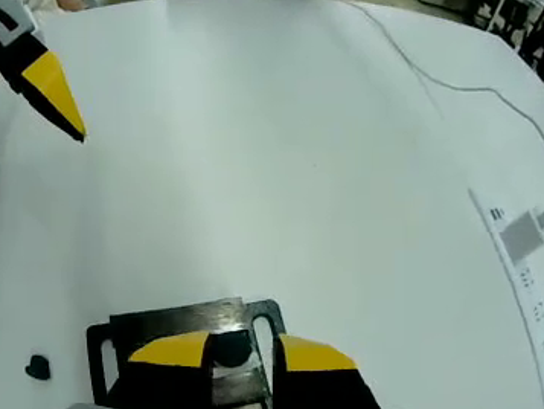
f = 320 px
**Question:** Give the depth of the dark round stopper at <226, 350> relative to the camera. Report lengths in cm.
**Answer:** approx. 14.6 centimetres

**Question:** What distance separates pixel <299, 87> from the camera? Report lengths in cm.
**Answer:** approx. 35.7 centimetres

**Question:** What distance is pixel <398, 258> from the camera at? Report lengths in cm.
**Answer:** approx. 26.3 centimetres

**Question:** Estimate depth: pixel <439, 8>. Report lengths in cm.
**Answer:** approx. 267.1 centimetres

**Question:** Please tell me the depth of pixel <64, 148> as seen from the camera. Report lengths in cm.
**Answer:** approx. 26.1 centimetres

**Question:** For this image, determine the depth of pixel <104, 127>. Report lengths in cm.
**Answer:** approx. 28.2 centimetres

